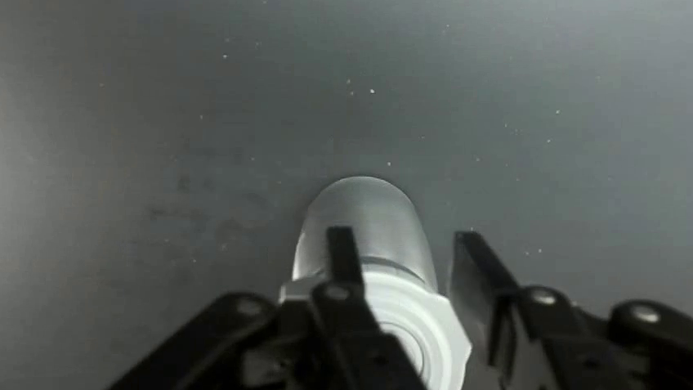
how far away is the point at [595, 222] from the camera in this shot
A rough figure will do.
Around 505 mm.
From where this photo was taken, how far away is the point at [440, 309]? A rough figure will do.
Around 274 mm.
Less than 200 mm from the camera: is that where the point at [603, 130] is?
No.
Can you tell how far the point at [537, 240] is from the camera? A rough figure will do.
Around 508 mm.
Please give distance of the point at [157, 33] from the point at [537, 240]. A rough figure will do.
Around 354 mm.
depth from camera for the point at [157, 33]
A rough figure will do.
Around 477 mm.
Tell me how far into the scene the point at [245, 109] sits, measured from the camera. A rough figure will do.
Around 489 mm.
